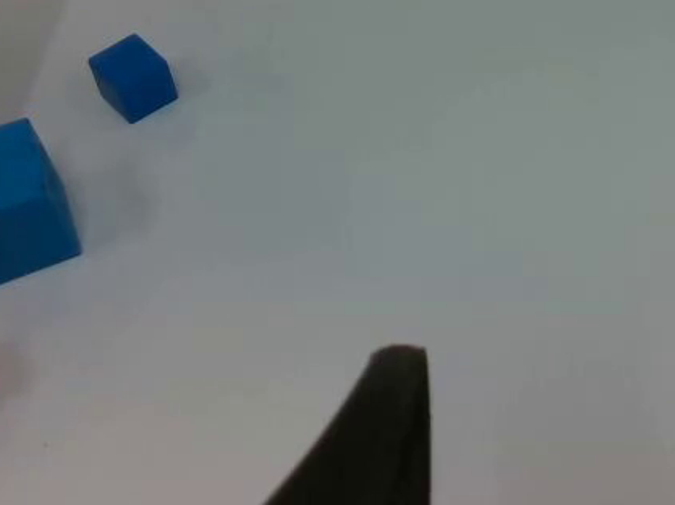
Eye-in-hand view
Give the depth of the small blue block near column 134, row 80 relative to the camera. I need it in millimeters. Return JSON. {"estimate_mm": 498}
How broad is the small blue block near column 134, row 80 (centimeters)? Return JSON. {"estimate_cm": 3.9}
